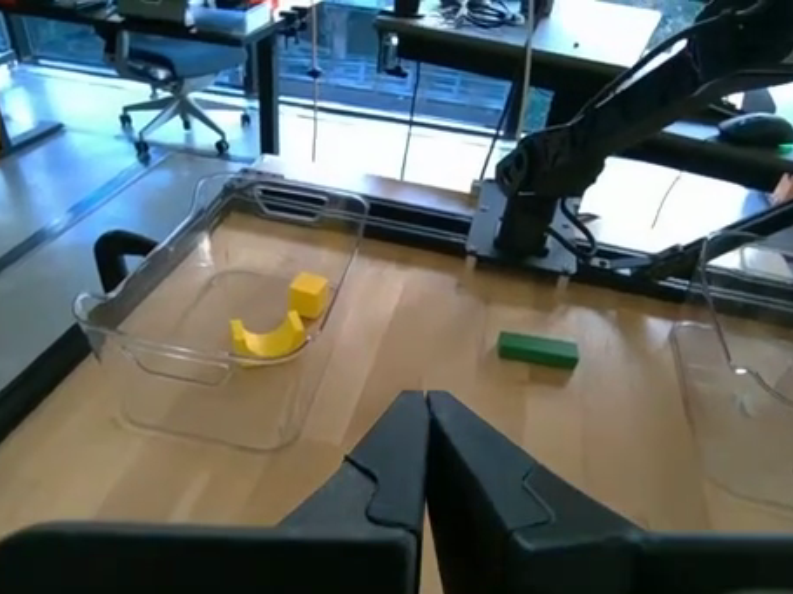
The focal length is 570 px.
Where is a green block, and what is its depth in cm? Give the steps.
Position in the image: (532, 349)
Edges: (497, 343), (578, 357)
Apparent span = √((578 - 497)² + (357 - 343)²) = 82 px
True span ≈ 7.9 cm
Distance = focal length · true span / apparent span = 570 · 7.9 / 82 = 54.9 cm
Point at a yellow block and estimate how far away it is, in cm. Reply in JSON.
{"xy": [307, 286], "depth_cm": 55.6}
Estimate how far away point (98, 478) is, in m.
0.41
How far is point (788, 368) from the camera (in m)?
0.58
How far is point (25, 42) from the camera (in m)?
3.55
